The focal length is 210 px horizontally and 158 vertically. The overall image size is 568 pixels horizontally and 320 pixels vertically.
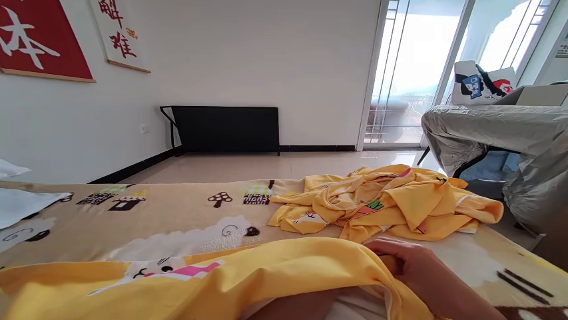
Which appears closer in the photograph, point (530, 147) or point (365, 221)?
point (365, 221)

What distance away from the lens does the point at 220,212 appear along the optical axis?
26.59 inches

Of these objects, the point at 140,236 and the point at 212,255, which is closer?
the point at 212,255

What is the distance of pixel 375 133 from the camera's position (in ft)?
10.217

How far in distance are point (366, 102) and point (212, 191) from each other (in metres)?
2.231

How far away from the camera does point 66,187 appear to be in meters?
0.965

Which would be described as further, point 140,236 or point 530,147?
point 530,147

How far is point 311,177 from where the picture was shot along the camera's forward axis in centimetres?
89.3

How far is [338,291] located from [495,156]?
87.42 inches

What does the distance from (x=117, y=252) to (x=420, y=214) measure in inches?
29.50

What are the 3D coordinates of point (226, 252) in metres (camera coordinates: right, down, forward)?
(-0.101, 0.215, 0.370)

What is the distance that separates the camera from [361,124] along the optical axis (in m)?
2.592

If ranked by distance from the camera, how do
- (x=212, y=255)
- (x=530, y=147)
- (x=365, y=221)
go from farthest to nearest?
(x=530, y=147)
(x=365, y=221)
(x=212, y=255)

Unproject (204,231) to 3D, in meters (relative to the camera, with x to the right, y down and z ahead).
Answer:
(-0.213, 0.256, 0.578)

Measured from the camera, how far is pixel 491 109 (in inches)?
38.52

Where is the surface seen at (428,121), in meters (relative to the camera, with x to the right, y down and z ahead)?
(0.975, -0.341, 1.403)

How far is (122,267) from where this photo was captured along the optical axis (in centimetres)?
34.1

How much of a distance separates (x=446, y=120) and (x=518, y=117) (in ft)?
1.414

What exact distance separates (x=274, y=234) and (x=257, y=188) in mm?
340

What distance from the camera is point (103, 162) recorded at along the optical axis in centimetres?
172.5

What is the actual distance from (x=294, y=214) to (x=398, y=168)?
1.386 feet

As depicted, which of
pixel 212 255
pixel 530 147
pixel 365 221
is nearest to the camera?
pixel 212 255

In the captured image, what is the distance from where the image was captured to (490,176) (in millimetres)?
1718
